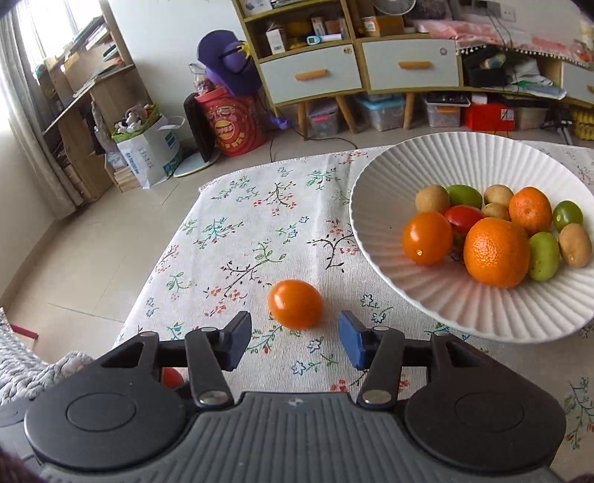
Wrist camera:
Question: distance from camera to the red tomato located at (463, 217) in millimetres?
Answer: 155

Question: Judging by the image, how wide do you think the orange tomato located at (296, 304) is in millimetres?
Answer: 31

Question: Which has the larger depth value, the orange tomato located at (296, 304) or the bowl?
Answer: bowl

